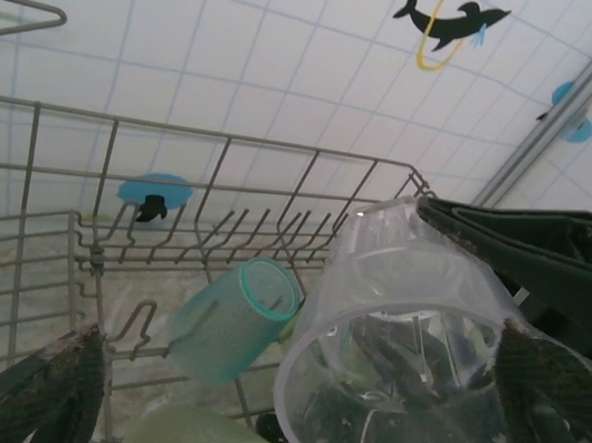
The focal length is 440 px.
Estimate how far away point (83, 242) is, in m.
0.461
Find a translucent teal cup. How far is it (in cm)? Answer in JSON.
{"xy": [236, 317], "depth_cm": 31.9}
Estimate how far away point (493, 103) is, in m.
0.684
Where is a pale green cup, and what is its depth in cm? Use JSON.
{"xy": [180, 442], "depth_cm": 24.8}
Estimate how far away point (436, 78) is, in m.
0.597
